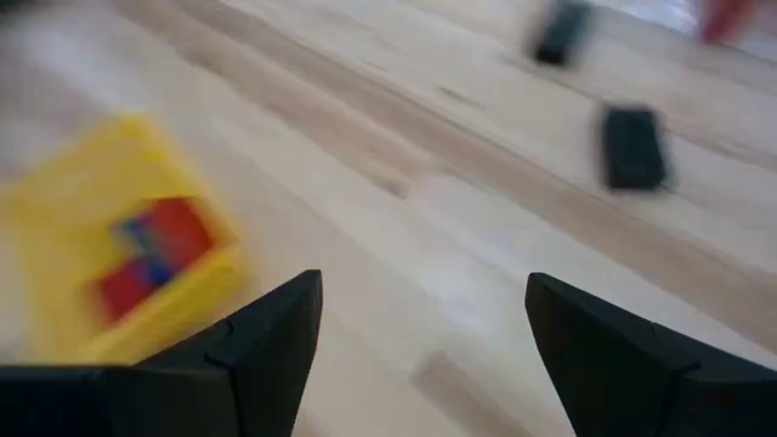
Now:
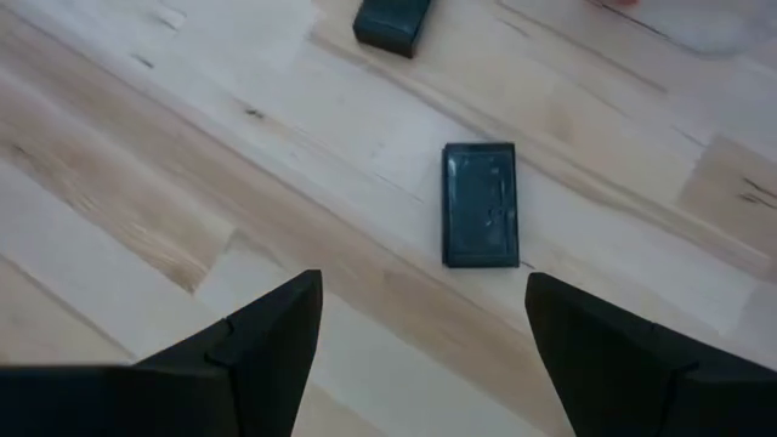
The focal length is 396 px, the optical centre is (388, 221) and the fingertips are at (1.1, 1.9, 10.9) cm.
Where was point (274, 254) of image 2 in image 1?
[468, 177]
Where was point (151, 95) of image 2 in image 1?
[382, 84]
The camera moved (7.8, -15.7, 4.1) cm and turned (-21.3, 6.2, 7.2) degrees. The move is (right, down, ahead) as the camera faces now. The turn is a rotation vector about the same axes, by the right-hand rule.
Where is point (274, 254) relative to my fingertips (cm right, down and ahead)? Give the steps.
Match in image 1: (468, 177)
Lens distortion: small
Without the rotation = (468, 177) rotated by (21.3, -6.2, -7.2) degrees = (414, 7)
Parallax in y = 7 - 254 = -247 px
Pixels from centre = 7 - 221 = -214 px
Depth = (focal length * move down - pixels from centre * move ahead) / parallax = (396 * (-15.7) - (-214) * 4.1) / (-247) = (-6217.2 - (-877.4)) / (-247) = -5339.8 / (-247) = 21.6 cm
Right of the camera = (x - centre x) * depth / focal length = (274 - 388) * 21.6 / 396 = -6.2 cm
Down from the camera = (y - centre y) * depth / focal length = (254 - 221) * 21.6 / 396 = 1.8 cm
Offset = (right, down, depth) - fingertips = (-6.2, 1.8, 21.6) - (1.1, 1.9, 10.9) = (-7.3, -0.1, 10.7) cm
Between the fingers? no
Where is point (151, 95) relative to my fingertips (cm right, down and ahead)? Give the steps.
Match in image 1: (382, 84)
Lens distortion: small
Without the rotation = (382, 84) rotated by (21.3, -6.2, -7.2) degrees = (299, -113)
Parallax in y = -113 - 95 = -208 px
Pixels from centre = -113 - 221 = -334 px
Depth = (focal length * move down - pixels from centre * move ahead) / parallax = (396 * (-15.7) - (-334) * 4.1) / (-208) = (-6217.2 - (-1369.4)) / (-208) = -4847.8 / (-208) = 23.3 cm
Right of the camera ~ -14.1 cm
Down from the camera ~ -7.5 cm
Offset = (right, down, depth) - fingertips = (-14.1, -7.5, 23.3) - (1.1, 1.9, 10.9) = (-15.2, -9.4, 12.4) cm
Between the fingers? no
